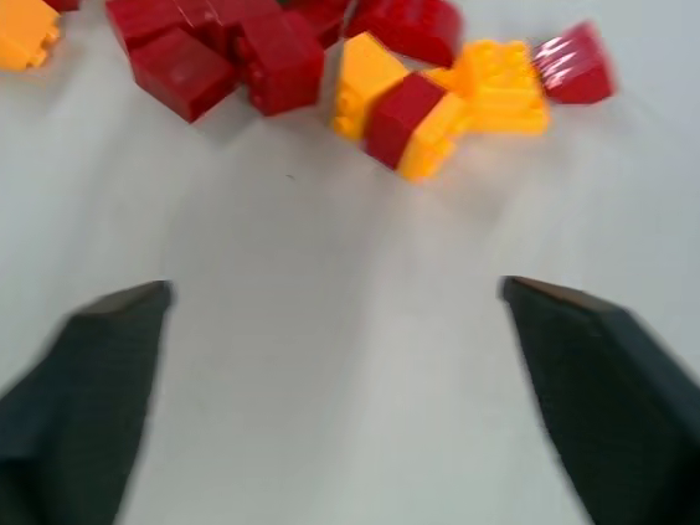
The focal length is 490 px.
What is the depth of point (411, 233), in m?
0.21
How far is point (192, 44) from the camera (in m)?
0.22
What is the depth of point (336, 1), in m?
0.24
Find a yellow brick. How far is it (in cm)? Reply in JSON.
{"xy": [371, 70], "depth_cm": 20.8}
